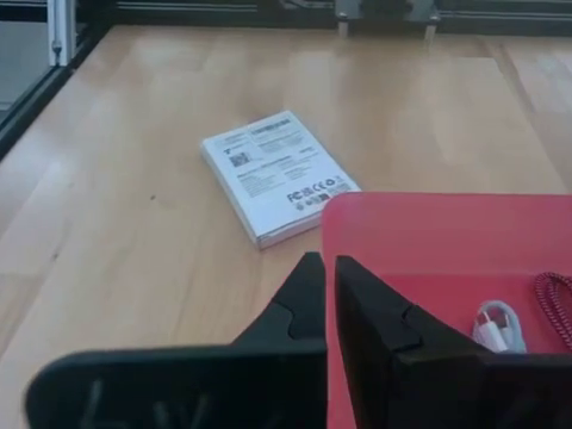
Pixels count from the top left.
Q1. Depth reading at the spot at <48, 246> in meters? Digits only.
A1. 0.276

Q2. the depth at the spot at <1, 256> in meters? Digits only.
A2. 0.271

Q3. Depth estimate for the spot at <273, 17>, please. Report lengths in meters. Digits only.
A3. 0.481

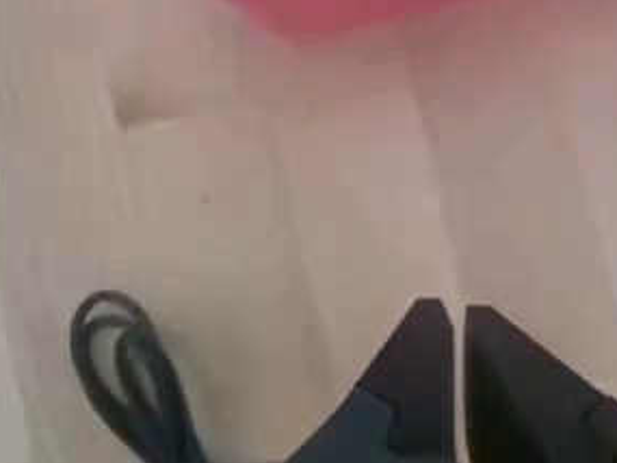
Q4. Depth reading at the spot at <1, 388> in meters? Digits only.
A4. 0.232

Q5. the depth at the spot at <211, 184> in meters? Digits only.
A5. 0.230

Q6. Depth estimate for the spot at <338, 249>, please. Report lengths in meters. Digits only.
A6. 0.224

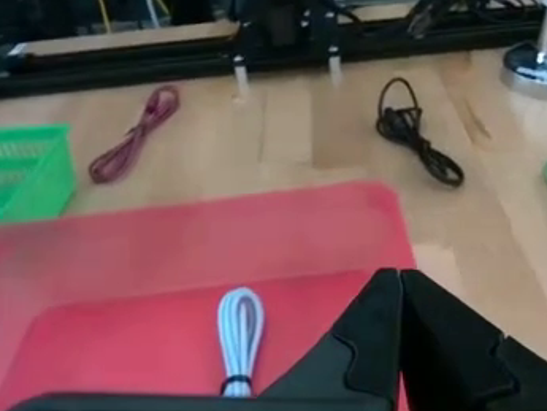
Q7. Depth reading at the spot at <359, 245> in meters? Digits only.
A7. 0.329

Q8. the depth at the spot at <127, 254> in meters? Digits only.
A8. 0.336

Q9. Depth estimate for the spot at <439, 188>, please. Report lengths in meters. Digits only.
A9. 0.394

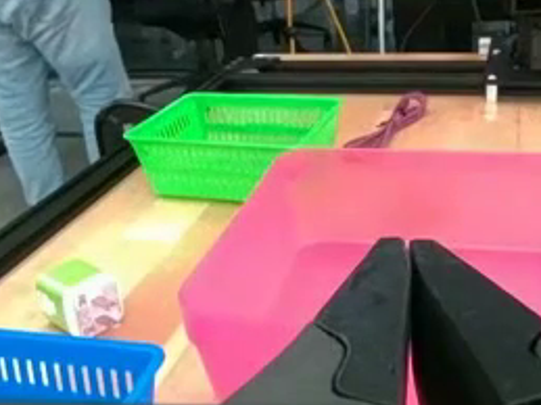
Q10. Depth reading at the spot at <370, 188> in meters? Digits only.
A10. 0.444

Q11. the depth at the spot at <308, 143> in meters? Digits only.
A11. 0.519

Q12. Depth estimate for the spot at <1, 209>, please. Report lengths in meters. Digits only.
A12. 2.608

